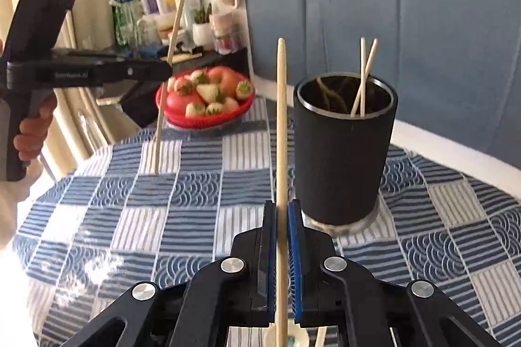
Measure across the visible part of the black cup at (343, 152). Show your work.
Actual size ~ 18.1 cm
Edges: (341, 227), (346, 73)
Apparent size = sqrt((346 - 341)**2 + (227 - 73)**2) = 154 px
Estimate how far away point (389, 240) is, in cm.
31.0
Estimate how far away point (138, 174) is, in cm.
43.6
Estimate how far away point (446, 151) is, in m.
0.430
